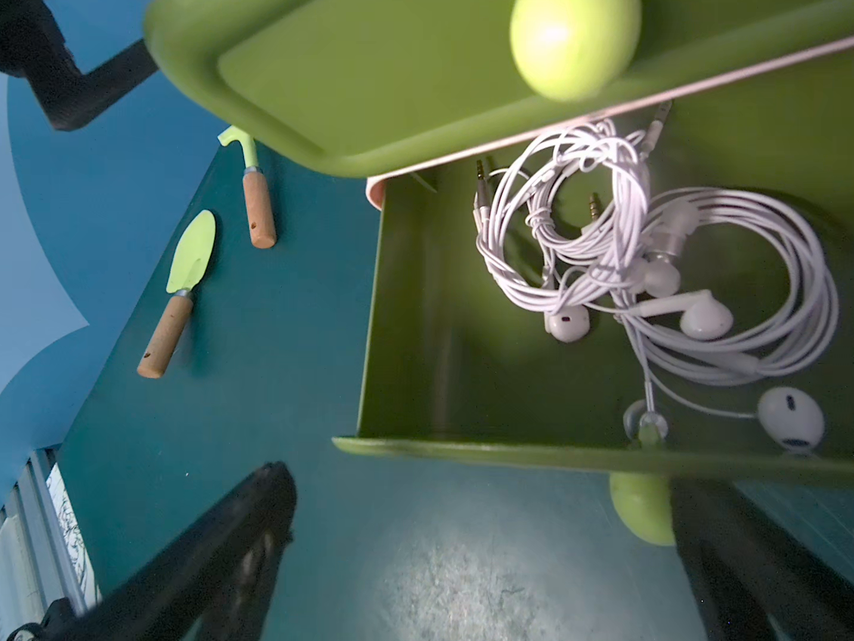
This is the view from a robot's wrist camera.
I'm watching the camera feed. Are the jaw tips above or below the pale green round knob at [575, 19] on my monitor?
below
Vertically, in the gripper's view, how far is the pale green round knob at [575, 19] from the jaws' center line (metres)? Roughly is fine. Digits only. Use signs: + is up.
0.09
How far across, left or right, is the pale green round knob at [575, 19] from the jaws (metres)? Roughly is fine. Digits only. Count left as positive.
-0.02
